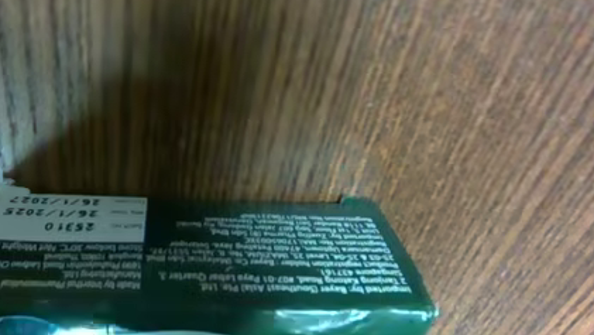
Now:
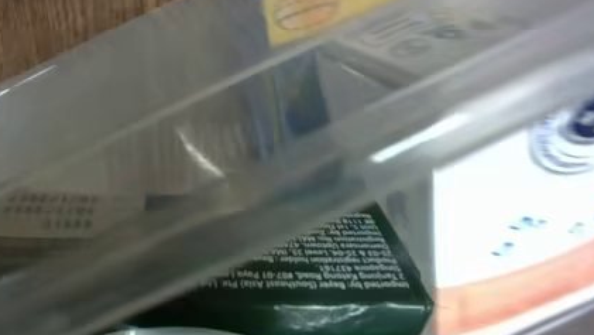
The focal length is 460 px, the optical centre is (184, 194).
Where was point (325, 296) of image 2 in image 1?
on the gripper
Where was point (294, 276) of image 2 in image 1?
on the gripper
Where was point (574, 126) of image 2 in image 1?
out of view
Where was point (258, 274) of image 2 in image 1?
on the gripper
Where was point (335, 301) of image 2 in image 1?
on the gripper
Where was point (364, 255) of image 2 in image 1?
on the gripper
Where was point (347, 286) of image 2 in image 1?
on the gripper
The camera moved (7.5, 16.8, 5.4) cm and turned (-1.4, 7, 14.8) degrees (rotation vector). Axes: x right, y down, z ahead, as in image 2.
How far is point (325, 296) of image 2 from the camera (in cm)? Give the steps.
Same point in image 1: it moves with the camera, so can't triangulate
Depth ≈ 5.9 cm
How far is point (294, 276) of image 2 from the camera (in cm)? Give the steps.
Same point in image 1: it moves with the camera, so can't triangulate
Depth ≈ 6.2 cm
